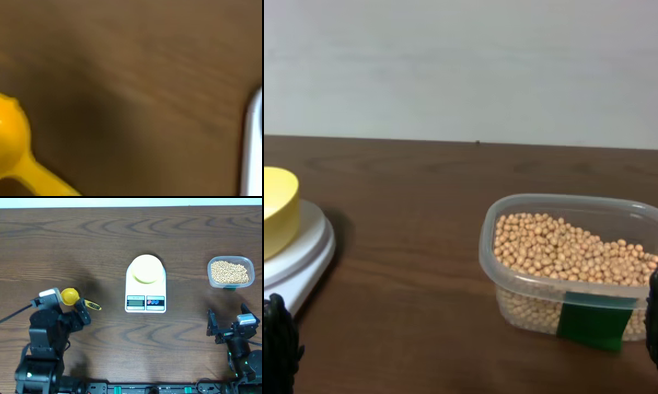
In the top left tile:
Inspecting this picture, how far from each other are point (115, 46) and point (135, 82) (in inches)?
1.62

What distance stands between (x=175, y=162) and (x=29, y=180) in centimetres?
12.7

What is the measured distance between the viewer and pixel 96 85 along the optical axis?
0.360 m

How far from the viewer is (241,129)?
0.388 metres

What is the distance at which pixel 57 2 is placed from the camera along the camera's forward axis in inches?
15.28

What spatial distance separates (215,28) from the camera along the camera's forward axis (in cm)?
43.7

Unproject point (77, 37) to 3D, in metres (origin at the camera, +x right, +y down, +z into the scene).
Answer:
(-0.050, -0.056, 0.377)

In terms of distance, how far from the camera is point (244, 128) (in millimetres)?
390

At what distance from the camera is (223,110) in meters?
0.392

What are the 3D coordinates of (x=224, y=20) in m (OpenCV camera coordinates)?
(0.096, -0.081, 0.446)

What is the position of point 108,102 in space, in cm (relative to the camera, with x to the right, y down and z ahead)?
(-2.1, 0.4, 35.6)

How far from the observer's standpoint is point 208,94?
39.5 cm

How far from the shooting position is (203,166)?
1.174ft

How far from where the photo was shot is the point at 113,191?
1.054ft

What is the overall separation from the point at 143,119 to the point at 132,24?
10.1 cm

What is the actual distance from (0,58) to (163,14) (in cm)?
17.3
